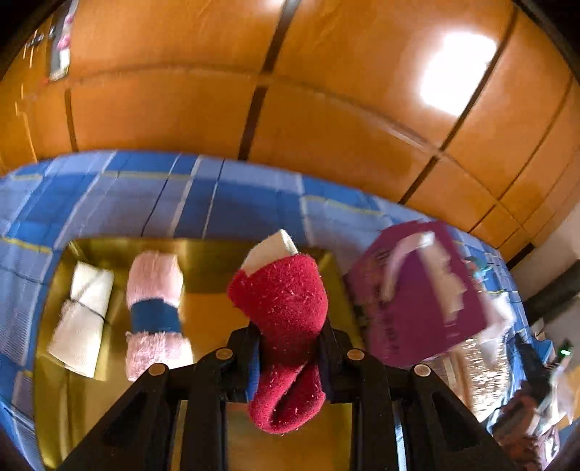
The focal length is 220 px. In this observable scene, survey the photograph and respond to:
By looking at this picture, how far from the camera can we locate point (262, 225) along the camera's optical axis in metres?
0.290

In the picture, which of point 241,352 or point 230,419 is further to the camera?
point 230,419

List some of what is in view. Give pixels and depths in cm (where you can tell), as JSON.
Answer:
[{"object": "shiny gold tray", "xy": [203, 254], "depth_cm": 20.3}, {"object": "white folded cloth roll", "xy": [82, 319]}, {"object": "blue plaid bed", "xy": [225, 203], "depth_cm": 29.5}, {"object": "blue band", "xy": [156, 312]}]

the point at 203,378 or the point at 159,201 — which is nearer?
the point at 203,378

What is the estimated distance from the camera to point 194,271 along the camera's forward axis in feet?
0.710

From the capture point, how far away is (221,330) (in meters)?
0.199

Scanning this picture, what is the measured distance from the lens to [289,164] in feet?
1.313

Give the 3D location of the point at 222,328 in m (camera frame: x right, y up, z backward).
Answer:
(-0.063, -0.074, -0.200)

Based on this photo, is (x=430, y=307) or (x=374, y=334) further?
(x=374, y=334)

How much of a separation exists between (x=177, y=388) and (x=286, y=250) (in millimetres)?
84

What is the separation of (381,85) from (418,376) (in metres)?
0.401

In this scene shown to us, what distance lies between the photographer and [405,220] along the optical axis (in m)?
0.423

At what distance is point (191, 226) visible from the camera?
0.841 feet

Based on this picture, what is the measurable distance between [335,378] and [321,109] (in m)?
0.375

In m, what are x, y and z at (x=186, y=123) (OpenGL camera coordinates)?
(-0.175, 0.222, -0.307)

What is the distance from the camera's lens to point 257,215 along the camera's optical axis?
0.984 ft

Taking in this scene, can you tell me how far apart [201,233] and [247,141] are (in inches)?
7.98

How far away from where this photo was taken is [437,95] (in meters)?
0.266
